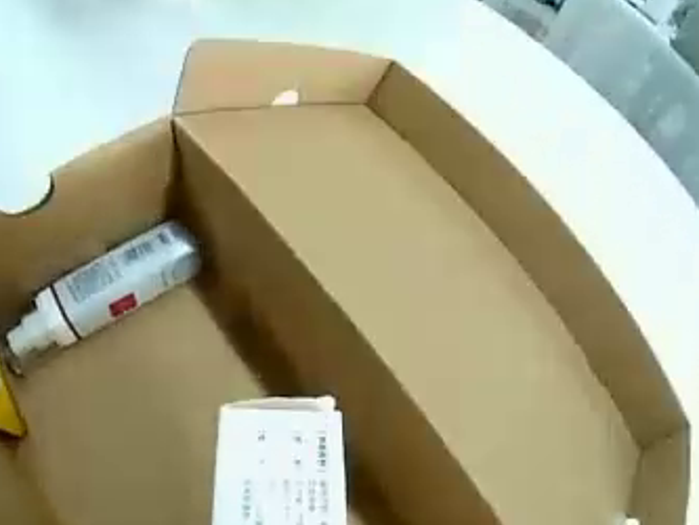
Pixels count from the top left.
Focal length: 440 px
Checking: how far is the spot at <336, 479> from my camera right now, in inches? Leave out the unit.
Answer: 3.6
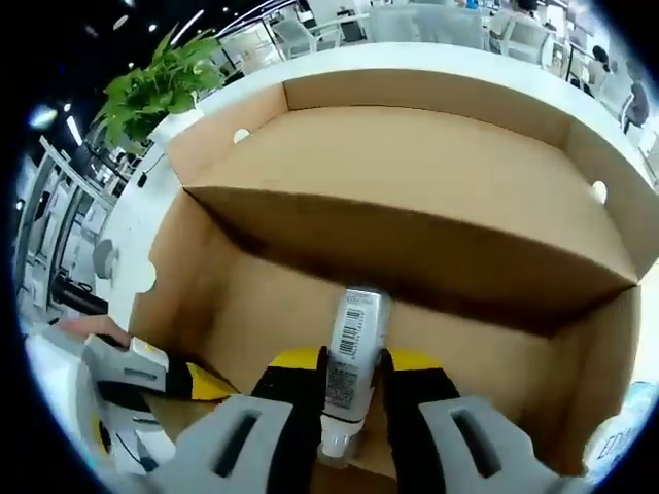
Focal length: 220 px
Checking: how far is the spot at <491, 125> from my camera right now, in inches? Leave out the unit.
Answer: 5.1
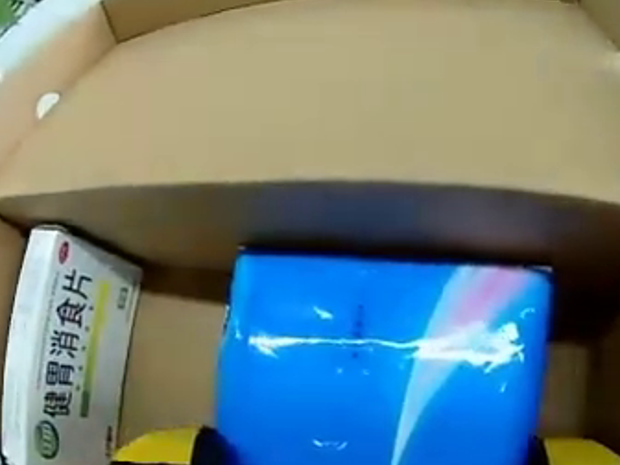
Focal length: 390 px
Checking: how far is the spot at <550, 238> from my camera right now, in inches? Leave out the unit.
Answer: 3.3
